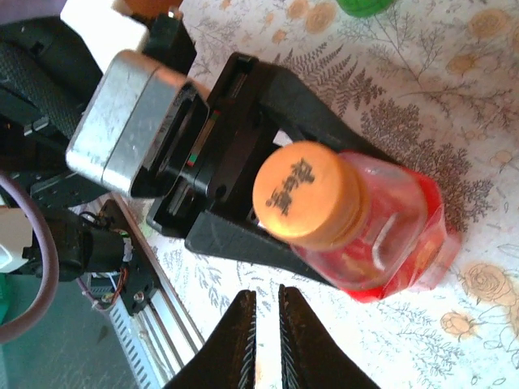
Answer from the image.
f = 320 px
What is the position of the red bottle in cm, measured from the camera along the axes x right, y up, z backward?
[3.0, -0.6, -9.4]

